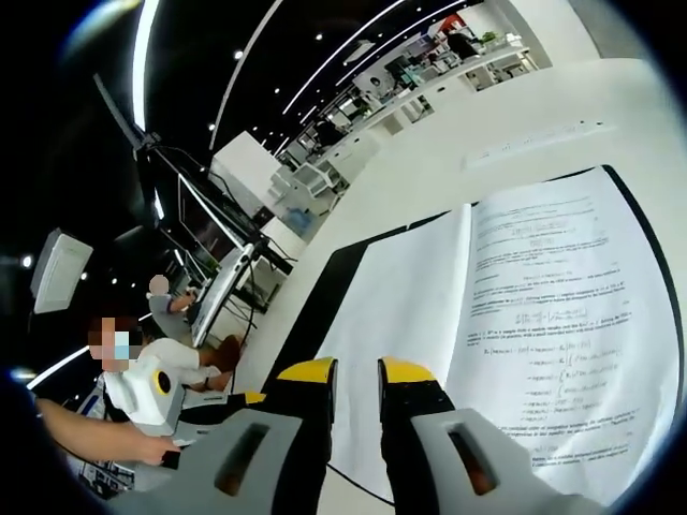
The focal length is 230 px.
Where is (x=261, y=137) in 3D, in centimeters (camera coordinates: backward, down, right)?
(-440.9, -289.9, -213.2)

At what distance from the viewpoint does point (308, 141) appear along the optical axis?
464.8cm

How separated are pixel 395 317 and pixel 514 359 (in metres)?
0.133

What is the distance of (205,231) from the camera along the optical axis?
0.544m

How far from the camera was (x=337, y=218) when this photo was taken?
617mm

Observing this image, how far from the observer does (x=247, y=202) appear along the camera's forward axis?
13.955 feet

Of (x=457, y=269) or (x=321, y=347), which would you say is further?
(x=321, y=347)

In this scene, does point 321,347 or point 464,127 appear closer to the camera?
point 321,347

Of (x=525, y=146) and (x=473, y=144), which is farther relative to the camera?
(x=473, y=144)

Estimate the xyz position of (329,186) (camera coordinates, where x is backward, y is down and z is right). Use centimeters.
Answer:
(-303.3, -106.0, -33.2)

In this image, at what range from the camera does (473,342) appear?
0.143m

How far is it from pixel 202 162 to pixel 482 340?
517.3 centimetres

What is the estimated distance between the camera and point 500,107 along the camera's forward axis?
378mm

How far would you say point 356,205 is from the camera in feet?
1.892

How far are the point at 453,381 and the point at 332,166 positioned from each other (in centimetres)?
324.9

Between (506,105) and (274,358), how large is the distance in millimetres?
772

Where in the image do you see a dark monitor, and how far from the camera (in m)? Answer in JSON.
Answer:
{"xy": [205, 230], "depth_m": 0.533}

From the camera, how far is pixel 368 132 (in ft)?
7.235
